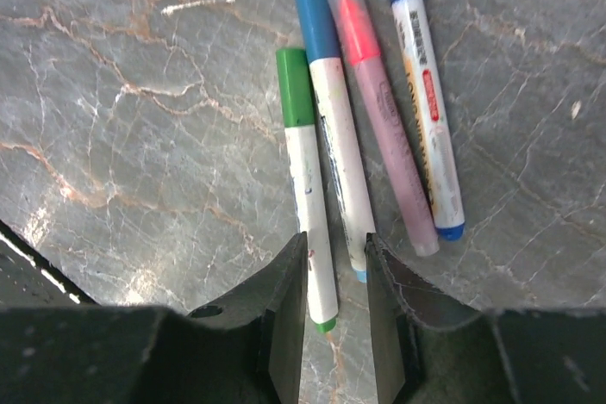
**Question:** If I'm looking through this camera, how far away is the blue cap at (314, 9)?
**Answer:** It's roughly 13.7 centimeters from the lens.

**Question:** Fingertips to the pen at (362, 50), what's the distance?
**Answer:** roughly 7.3 centimeters

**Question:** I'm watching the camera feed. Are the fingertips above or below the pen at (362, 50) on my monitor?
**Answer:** The fingertips appear below the pen at (362, 50) in the photo.

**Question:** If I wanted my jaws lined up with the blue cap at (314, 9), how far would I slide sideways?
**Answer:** Just about 0.8 centimeters to the left.

